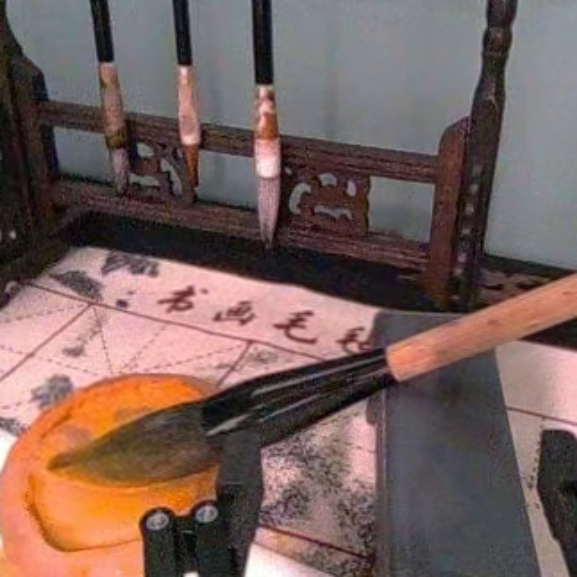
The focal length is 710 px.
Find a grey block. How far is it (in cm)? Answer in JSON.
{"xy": [454, 533], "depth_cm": 19.4}
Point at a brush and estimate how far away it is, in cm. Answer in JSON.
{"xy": [168, 443], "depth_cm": 25.3}
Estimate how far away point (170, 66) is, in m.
0.479
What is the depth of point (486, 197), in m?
0.316
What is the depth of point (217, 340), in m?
0.369
